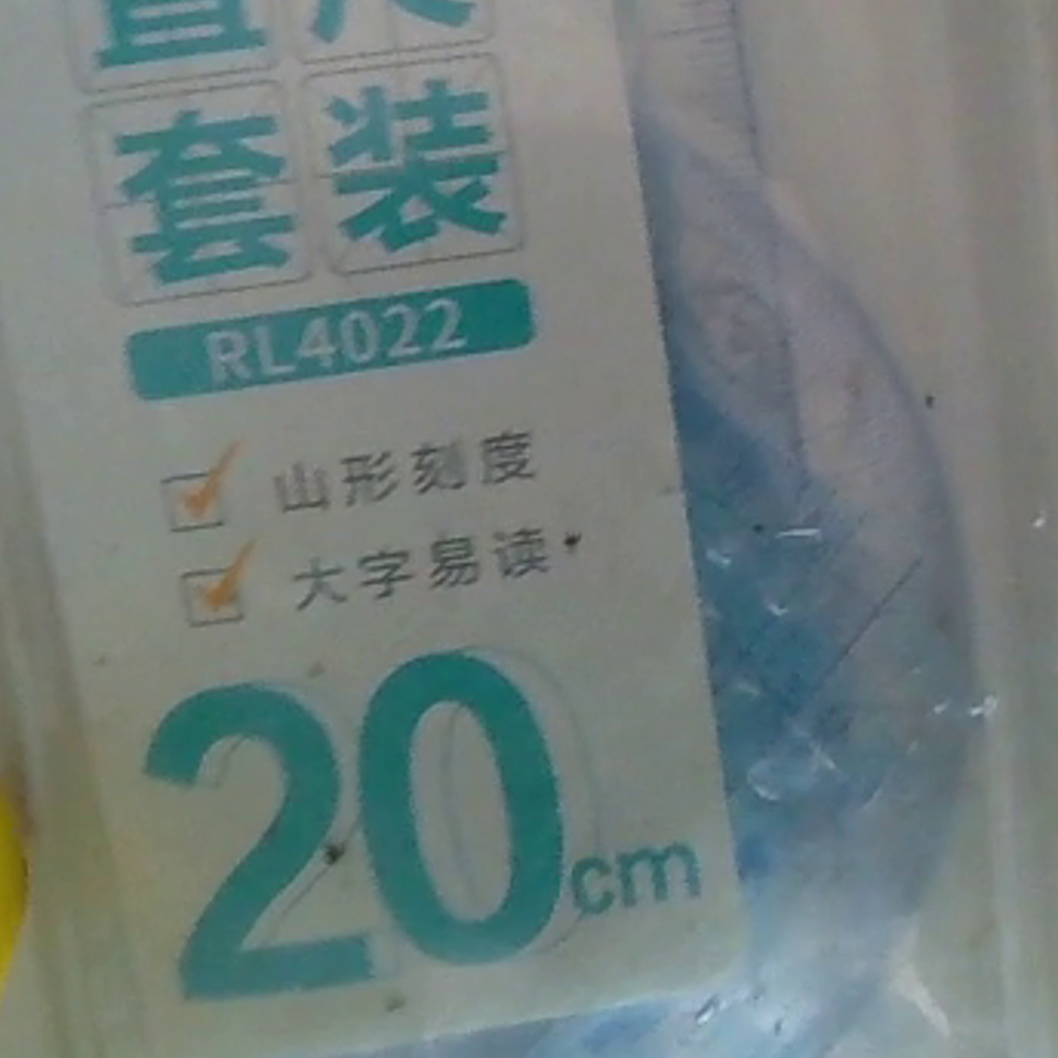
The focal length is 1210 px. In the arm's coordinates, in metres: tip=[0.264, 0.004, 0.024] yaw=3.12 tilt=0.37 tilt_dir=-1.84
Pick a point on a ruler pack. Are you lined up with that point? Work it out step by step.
Ruler pack: at (389, 416)
Spot straight below the gripper: (612, 775)
Error right in the picture ≈ -0.018 m
Error up in the picture ≈ 0.032 m
Picture right, in the arm's axes = (cos(yaw), sin(yaw)) = (cos(3.12), sin(3.12)) = (-1.000, 0.022)
Picture up, in the arm's axes = (-sin(yaw), cos(yaw)) = (-0.022, -1.000)
Move = error right × picture right + error up × picture up = -0.018 × (-1.000, 0.022) + 0.032 × (-0.022, -1.000) = (0.017, -0.032) m
Goal = tip + move = (0.264, 0.004) + (0.017, -0.032) = (0.281, -0.028) m
Distance to move = √(0.017² + (-0.032)²) = 0.036 m
Lined up (within 0.02 m)? 0.036 ≥ 0.02, so no
